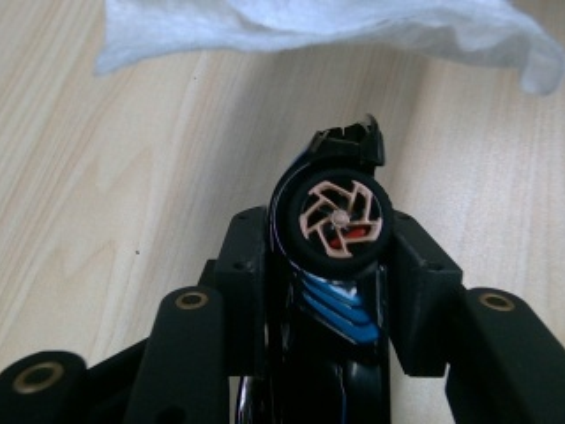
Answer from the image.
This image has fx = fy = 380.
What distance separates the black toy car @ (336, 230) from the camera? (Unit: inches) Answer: 3.4 inches
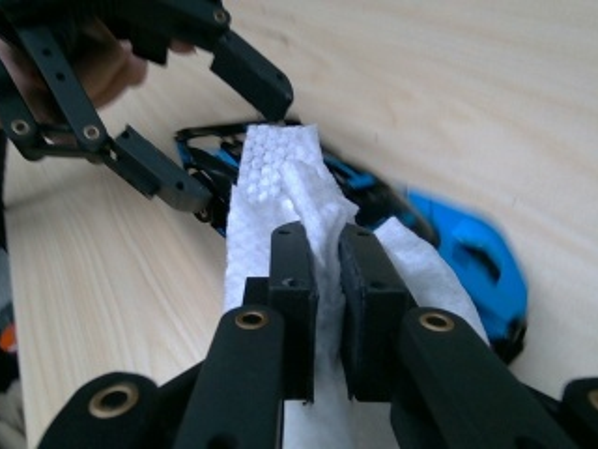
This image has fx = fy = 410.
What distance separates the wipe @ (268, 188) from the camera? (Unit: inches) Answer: 5.8 inches
